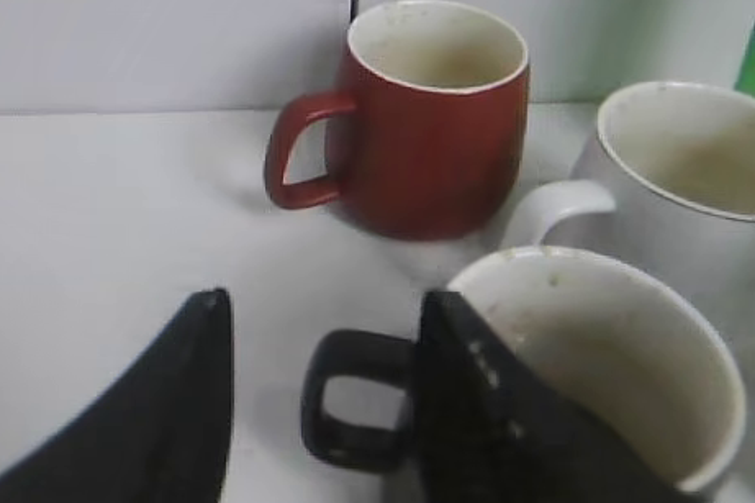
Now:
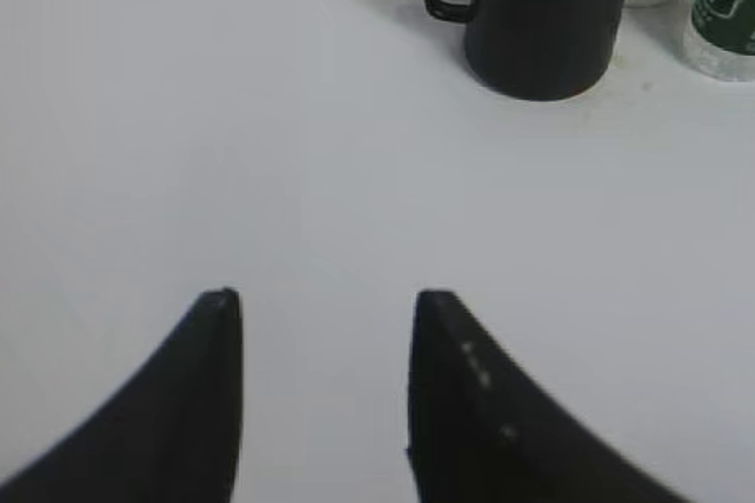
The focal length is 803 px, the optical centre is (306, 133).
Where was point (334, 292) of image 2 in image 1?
out of view
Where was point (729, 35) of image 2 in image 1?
out of view
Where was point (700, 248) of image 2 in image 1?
out of view
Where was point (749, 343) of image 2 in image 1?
out of view
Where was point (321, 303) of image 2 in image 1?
out of view
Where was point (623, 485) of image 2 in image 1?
on the gripper
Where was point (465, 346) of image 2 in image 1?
on the gripper
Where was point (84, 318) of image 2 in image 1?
out of view
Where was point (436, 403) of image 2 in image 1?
on the gripper
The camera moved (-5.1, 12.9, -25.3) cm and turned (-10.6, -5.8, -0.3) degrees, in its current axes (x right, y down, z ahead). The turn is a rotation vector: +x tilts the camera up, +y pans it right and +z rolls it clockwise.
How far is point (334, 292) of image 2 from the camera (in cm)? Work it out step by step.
Match in image 1: out of view, so can't triangulate
Estimated depth: about 40.3 cm
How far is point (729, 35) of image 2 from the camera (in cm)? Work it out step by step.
Match in image 1: out of view, so can't triangulate
Estimated depth: about 47.7 cm
